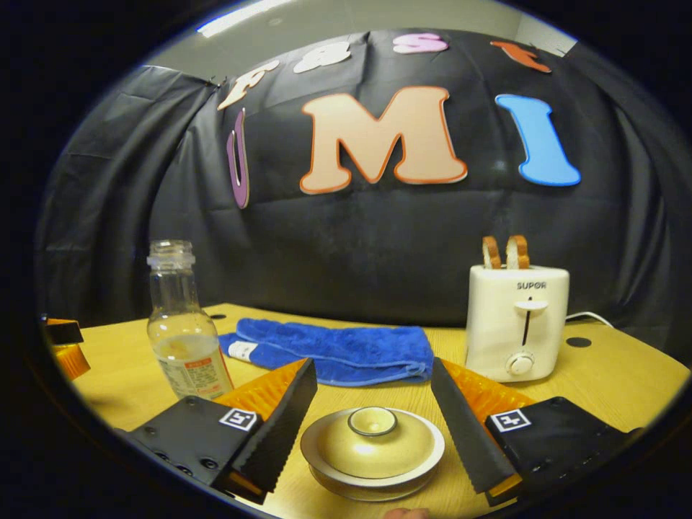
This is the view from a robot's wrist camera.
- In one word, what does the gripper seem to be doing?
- Grasping
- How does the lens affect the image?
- Fisheye distortion with dark corners
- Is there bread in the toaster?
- Yes, two slices stick out
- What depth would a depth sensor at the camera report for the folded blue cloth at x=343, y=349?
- 0.344 meters
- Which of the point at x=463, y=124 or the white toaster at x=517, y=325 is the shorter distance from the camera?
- the white toaster at x=517, y=325
